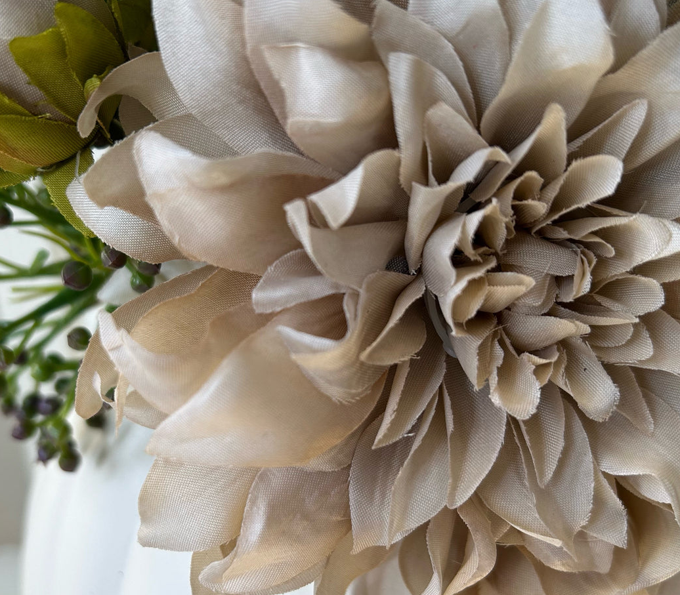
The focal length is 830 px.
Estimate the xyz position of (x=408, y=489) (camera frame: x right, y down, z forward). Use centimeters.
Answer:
(2, 5, 21)

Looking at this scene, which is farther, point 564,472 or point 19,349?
point 19,349

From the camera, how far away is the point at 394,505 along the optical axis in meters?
0.21

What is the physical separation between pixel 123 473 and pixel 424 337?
19cm

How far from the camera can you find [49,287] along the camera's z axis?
1.23 feet

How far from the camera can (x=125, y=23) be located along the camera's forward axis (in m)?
0.25

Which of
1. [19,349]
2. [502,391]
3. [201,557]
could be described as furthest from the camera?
[19,349]

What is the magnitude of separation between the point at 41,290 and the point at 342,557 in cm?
19

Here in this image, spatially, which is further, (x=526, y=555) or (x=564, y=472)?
(x=526, y=555)

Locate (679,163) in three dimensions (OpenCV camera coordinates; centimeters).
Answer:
(8, -3, 20)

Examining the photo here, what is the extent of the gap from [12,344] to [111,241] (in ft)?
1.13

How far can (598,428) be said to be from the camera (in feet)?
0.71

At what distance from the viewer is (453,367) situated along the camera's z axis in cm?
22

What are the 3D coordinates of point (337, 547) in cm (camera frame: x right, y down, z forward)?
(0, 8, 25)

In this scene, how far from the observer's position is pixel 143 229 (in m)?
0.22

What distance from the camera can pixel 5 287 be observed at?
24.3 inches

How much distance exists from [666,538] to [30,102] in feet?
0.72

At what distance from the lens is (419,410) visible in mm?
205

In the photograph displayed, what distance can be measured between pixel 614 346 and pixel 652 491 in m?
0.05

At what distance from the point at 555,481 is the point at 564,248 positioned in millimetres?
61

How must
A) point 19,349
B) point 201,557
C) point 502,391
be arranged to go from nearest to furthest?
point 502,391, point 201,557, point 19,349

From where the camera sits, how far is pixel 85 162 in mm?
244

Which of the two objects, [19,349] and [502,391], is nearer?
[502,391]
